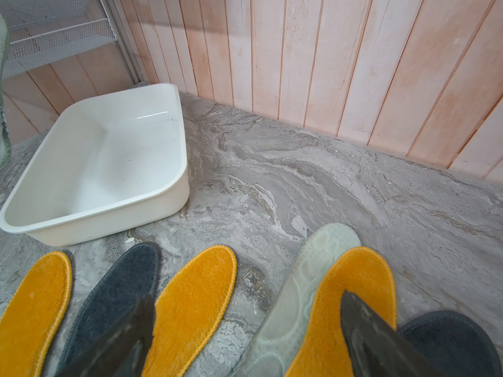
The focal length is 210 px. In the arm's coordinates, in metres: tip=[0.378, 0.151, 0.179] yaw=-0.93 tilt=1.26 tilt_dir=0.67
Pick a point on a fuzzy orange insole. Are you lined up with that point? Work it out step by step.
Fuzzy orange insole: at (192, 301)
Spot straight below the gripper: (264, 365)
Gap right in the picture ~ -0.082 m
Gap up in the picture ~ 0.055 m
Picture right, in the arm's axes = (cos(yaw), sin(yaw)) = (cos(-0.93), sin(-0.93)) = (0.598, -0.802)
Picture up, in the arm's axes = (-sin(yaw), cos(yaw)) = (0.802, 0.598)
Move = gap right * picture right + gap up * picture up = -0.082 * (0.598, -0.802) + 0.055 * (0.802, 0.598) = (-0.005, 0.099) m
Goal = tip + move = (0.378, 0.151) + (-0.005, 0.099) = (0.373, 0.250) m
Distance to move = sqrt((-0.005)**2 + 0.099**2) = 0.099 m
Lined up (within 0.02 m)? 0.099 >= 0.02, so no
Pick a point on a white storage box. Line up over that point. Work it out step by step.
White storage box: at (102, 181)
Spot straight below the gripper: (264, 365)
Gap right in the picture ~ -0.295 m
Gap up in the picture ~ 0.254 m
Picture right, in the arm's axes = (cos(yaw), sin(yaw)) = (cos(-0.93), sin(-0.93)) = (0.598, -0.802)
Picture up, in the arm's axes = (-sin(yaw), cos(yaw)) = (0.802, 0.598)
Move = gap right * picture right + gap up * picture up = -0.295 * (0.598, -0.802) + 0.254 * (0.802, 0.598) = (0.027, 0.388) m
Goal = tip + move = (0.378, 0.151) + (0.027, 0.388) = (0.405, 0.539) m
Distance to move = sqrt(0.027**2 + 0.388**2) = 0.389 m
Lined up before the move (within 0.02 m)? 0.389 >= 0.02, so no
